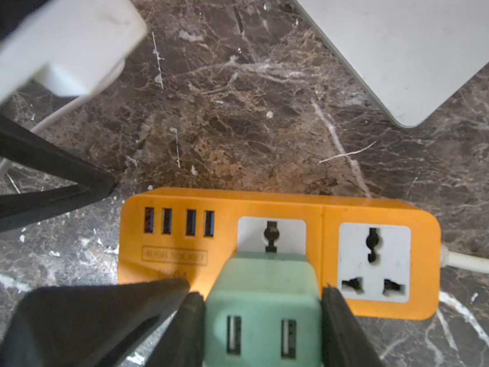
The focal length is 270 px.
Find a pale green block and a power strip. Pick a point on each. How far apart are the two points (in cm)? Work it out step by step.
Pale green block: pixel (265, 289), depth ≈ 9.3 cm
Power strip: pixel (368, 243), depth ≈ 13.5 cm
Difference across the image ≈ 5.1 cm
Depth difference = 13.5 - 9.3 = 4.2 cm
Distance = sqrt(difference across the image^2 + depth difference^2) = sqrt(5.1^2 + 4.2^2) = 6.6 cm
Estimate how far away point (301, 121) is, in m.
0.167
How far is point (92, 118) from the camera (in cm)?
17.6
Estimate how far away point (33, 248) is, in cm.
17.5
